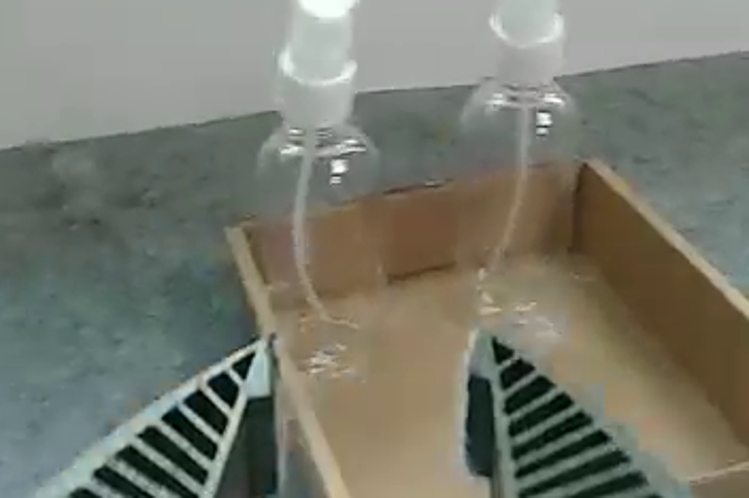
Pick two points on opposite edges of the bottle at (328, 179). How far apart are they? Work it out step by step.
Actual size ~ 3.9 cm
Endpoints: (255, 182), (376, 178)
Size in the image = sqrt((376 - 255)**2 + (182 - 178)**2) = 121 px
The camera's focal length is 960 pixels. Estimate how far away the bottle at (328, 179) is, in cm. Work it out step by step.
Depth = focal length * actual size / size in the image = 960 * 3.9 / 121 = 30.9 cm
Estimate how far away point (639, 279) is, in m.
0.363
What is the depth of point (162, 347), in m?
0.362
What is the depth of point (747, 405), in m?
0.313
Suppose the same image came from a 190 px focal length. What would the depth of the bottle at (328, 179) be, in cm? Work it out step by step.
Depth = focal length * actual size / size in the image = 190 * 3.9 / 121 = 6.1 cm
